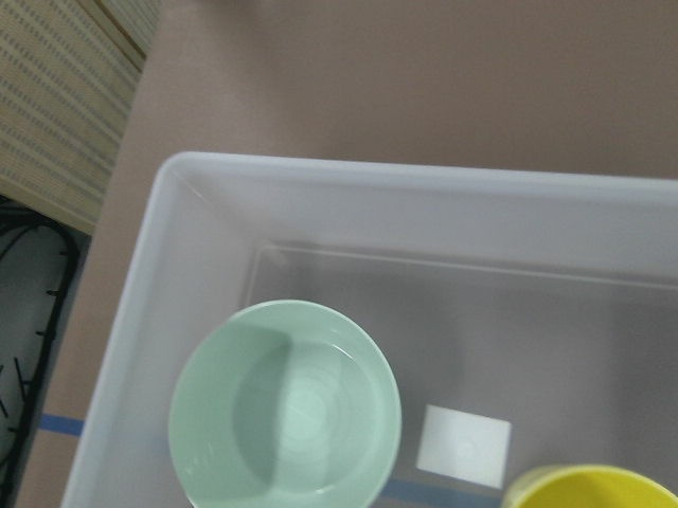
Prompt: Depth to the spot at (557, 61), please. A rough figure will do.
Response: 319 mm

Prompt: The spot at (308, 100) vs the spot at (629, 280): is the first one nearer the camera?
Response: Nope

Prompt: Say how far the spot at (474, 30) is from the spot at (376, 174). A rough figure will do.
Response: 189 mm

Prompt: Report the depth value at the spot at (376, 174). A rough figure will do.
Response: 215 mm

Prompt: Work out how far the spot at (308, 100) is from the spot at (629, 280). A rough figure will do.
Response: 235 mm

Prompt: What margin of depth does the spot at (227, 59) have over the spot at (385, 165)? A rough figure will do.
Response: 162 mm

